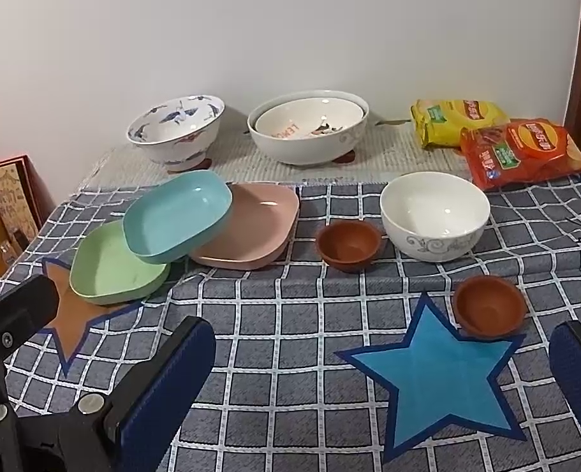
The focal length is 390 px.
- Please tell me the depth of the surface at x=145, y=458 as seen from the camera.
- 7.4 centimetres
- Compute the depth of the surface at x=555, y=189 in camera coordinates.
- 47.2 centimetres
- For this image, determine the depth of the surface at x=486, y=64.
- 60.8 centimetres
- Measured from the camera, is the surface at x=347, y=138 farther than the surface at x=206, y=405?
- yes
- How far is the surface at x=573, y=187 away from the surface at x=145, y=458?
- 60.6 centimetres
